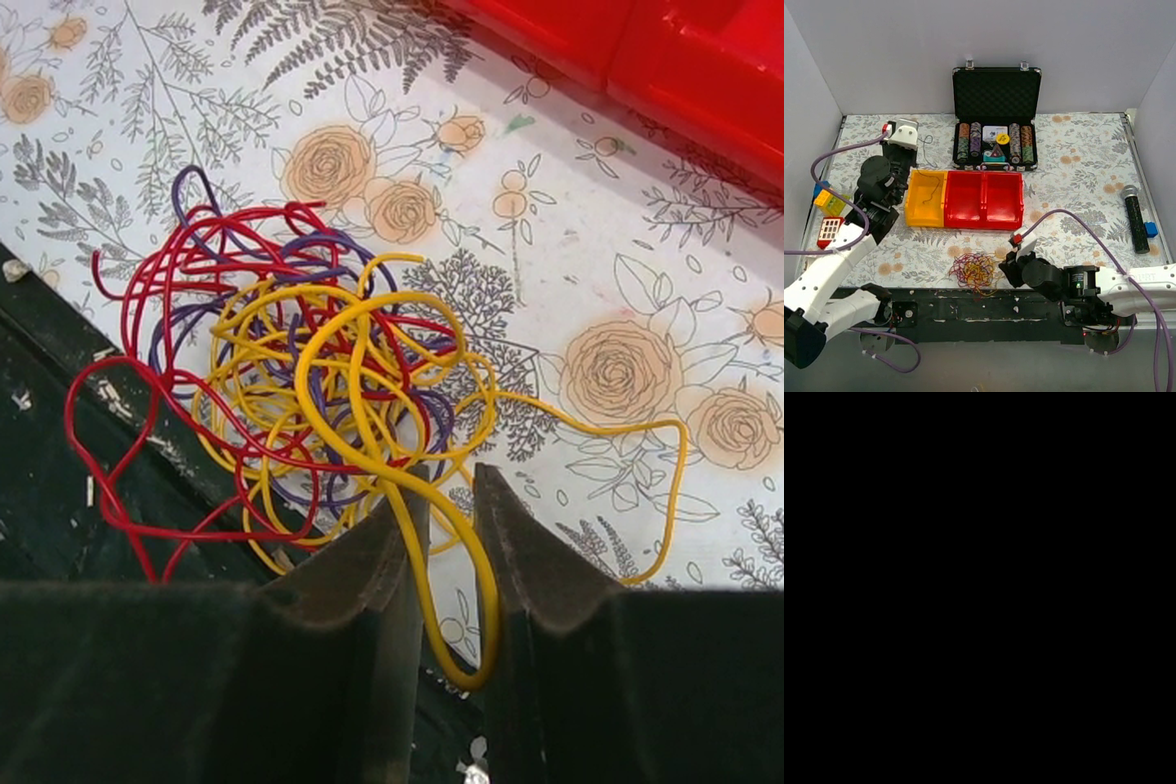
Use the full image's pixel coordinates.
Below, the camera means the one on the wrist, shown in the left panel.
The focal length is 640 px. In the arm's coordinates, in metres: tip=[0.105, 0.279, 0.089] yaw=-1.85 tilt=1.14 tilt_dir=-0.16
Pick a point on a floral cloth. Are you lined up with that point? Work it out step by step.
Floral cloth: at (636, 362)
Spot straight below the gripper: (505, 508)
Offset right in the image ≈ 0.046 m
Offset up in the image ≈ 0.049 m
Image right, in the arm's axes = (cos(yaw), sin(yaw)) = (cos(-1.85), sin(-1.85)) = (-0.276, -0.961)
Image up, in the arm's axes = (-sin(yaw), cos(yaw)) = (0.961, -0.276)
Move = offset right × image right + offset up × image up = 0.046 × (-0.276, -0.961) + 0.049 × (0.961, -0.276) = (0.034, -0.058) m
New position = tip + move = (0.105, 0.279) + (0.034, -0.058) = (0.139, 0.221) m
Length of the move = √(0.034² + (-0.058)²) = 0.067 m
Lined up (within 0.02 m)? 0.067 ≥ 0.02, so no
